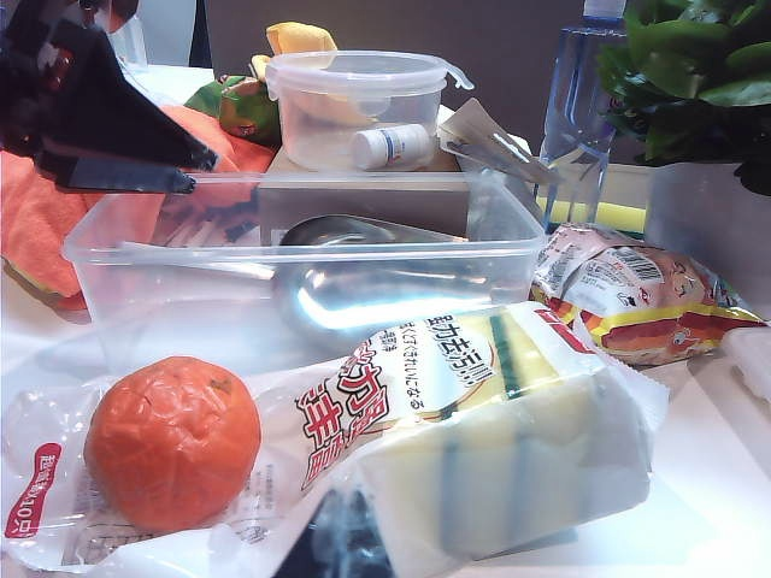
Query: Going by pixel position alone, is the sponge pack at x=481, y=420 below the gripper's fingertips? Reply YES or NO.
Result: NO
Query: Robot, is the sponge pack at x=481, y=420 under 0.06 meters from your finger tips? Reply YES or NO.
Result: NO
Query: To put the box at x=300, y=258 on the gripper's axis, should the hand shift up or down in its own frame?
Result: down
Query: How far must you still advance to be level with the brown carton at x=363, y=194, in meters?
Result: 0.355 meters
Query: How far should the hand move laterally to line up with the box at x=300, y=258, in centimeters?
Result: left by 4.3 centimeters
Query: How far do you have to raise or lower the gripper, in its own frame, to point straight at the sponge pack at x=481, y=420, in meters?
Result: down by 0.051 meters
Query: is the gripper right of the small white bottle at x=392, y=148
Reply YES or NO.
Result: NO
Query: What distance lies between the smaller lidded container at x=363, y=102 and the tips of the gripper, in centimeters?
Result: 39.2 centimeters
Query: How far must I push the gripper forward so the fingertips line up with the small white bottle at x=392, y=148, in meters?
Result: 0.402 meters
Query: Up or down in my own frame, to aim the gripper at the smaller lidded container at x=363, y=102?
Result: up
